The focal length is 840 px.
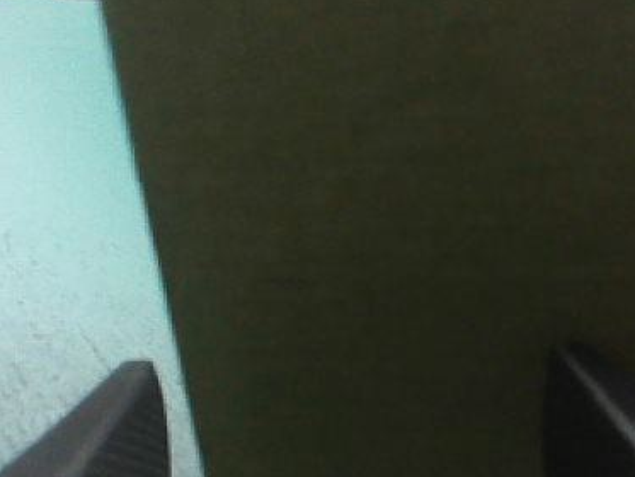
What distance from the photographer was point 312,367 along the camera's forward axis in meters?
0.132

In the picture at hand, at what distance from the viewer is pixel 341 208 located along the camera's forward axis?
12.1 centimetres

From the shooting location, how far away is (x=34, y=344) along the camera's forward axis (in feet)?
1.433

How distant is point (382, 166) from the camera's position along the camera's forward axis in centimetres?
11.7

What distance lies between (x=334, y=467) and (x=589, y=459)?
0.159 ft

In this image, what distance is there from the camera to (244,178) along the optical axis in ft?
0.402

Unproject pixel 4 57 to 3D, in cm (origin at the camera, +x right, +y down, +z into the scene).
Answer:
(-22.0, -12.8, 59.7)

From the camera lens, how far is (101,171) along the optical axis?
57.2 cm

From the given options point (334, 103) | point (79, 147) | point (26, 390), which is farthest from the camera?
point (79, 147)

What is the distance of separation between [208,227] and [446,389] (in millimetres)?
43

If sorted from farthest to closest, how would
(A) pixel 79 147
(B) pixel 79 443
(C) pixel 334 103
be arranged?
(A) pixel 79 147 → (C) pixel 334 103 → (B) pixel 79 443

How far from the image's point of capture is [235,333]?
0.133 meters

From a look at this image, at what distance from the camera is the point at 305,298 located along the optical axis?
0.128 metres

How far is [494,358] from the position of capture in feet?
0.404

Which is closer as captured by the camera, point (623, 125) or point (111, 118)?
point (623, 125)

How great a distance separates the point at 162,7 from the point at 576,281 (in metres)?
0.068

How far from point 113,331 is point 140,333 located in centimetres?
1.7

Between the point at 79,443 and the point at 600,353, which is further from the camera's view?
the point at 600,353

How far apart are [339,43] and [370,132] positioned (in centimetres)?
1.3

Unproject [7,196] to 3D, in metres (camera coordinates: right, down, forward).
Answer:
(-0.181, -0.025, 0.500)

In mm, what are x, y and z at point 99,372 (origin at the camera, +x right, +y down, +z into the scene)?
(-113, 69, 449)

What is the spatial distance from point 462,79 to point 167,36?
4.1 centimetres

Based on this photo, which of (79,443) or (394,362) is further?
(394,362)
